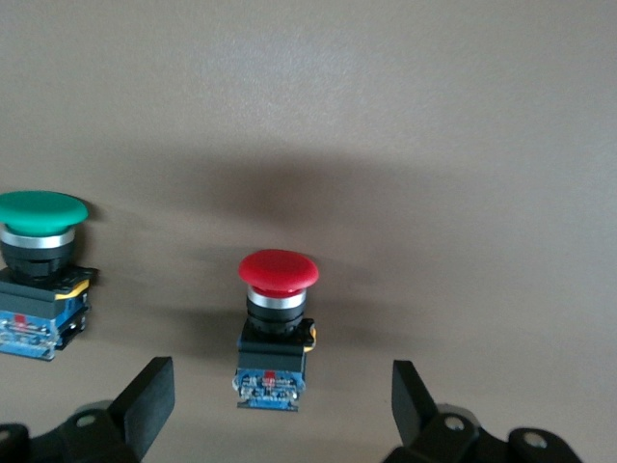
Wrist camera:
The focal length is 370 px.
> What's the distance between the gripper's fingertips and the green-capped button @ (40,217)?
12.6 cm
> What's the distance between the gripper's fingertips and the red button @ (278,289)?
3.5 cm
